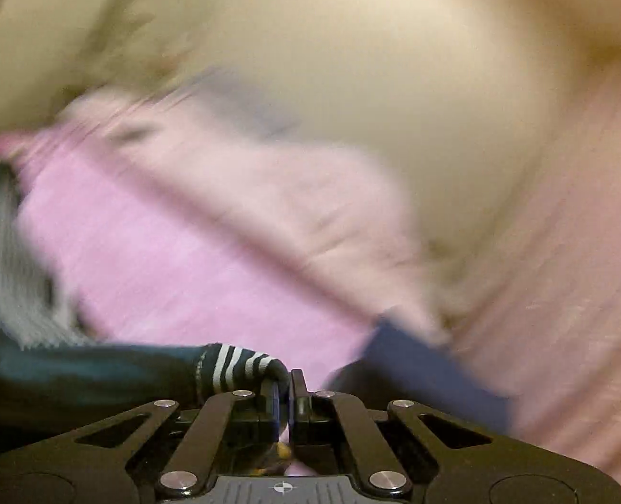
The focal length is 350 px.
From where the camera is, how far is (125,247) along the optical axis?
699mm

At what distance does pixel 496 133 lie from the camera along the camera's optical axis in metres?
1.446

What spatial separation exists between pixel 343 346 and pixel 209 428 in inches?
32.64

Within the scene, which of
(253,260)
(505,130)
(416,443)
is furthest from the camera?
(505,130)

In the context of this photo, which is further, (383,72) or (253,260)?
(383,72)

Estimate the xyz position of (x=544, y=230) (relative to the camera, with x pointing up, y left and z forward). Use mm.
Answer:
(110, -961, 1238)

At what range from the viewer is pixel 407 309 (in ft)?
3.600

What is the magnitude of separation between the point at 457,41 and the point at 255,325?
1.518 metres

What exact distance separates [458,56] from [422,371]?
4.854 feet

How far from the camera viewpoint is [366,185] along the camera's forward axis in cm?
135.9

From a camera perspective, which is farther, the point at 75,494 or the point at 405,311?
the point at 405,311

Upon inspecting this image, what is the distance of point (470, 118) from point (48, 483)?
1756 mm

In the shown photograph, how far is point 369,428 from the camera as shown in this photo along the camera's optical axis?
0.243 ft

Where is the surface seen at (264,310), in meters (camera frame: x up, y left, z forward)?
(-0.133, 0.105, 0.809)

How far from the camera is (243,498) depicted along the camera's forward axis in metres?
0.048

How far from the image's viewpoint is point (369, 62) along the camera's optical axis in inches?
58.47

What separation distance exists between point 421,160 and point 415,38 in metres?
0.594

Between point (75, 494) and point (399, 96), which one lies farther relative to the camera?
point (399, 96)

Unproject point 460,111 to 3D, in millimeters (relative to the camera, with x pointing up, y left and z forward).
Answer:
(658, -700, 1461)

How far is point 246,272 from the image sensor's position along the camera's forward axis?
898 mm

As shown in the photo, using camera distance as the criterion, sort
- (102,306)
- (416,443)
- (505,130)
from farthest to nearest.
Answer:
(505,130)
(102,306)
(416,443)

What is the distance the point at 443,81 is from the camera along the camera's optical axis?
143.4 cm

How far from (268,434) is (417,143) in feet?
5.462
